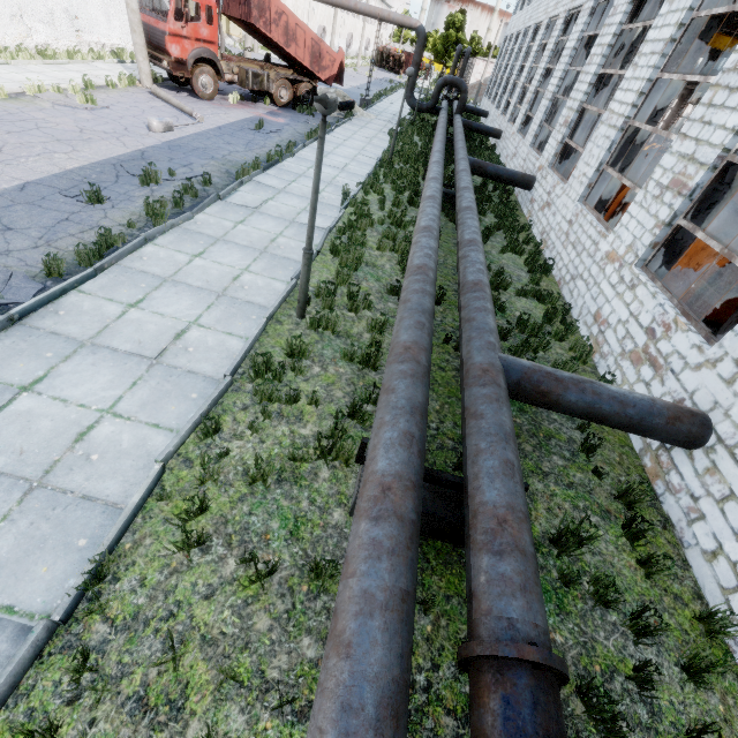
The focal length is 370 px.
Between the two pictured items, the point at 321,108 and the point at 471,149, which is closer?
the point at 321,108

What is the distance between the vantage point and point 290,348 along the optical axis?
18.9ft

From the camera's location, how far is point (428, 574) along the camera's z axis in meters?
3.95

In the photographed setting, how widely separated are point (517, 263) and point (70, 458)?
37.1 feet

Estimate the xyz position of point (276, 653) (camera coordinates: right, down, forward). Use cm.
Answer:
(-80, 246, 319)

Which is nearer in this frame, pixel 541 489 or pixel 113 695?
pixel 113 695

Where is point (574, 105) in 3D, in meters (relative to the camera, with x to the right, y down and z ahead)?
(7.41, -9.49, 13.29)

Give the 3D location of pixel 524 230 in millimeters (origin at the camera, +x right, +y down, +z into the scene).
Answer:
(5710, -5116, 13586)

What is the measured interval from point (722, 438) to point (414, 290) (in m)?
4.55

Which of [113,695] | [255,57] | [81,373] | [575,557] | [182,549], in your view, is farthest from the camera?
[255,57]

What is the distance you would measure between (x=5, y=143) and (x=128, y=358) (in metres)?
9.11

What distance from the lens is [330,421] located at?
17.0 feet

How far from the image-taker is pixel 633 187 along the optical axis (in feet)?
28.1

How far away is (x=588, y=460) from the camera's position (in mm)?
5707

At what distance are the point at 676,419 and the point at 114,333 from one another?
7991 mm

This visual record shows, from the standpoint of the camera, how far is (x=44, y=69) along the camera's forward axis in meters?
15.4

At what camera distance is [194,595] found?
11.0 ft

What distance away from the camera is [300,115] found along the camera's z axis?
20.0 meters

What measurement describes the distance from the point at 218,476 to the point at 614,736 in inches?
169

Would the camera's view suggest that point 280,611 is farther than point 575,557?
No

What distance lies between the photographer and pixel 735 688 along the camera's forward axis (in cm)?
379

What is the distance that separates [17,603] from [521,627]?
4002 millimetres

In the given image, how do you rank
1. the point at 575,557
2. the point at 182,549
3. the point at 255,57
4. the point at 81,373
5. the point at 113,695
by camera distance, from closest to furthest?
the point at 113,695 → the point at 182,549 → the point at 575,557 → the point at 81,373 → the point at 255,57
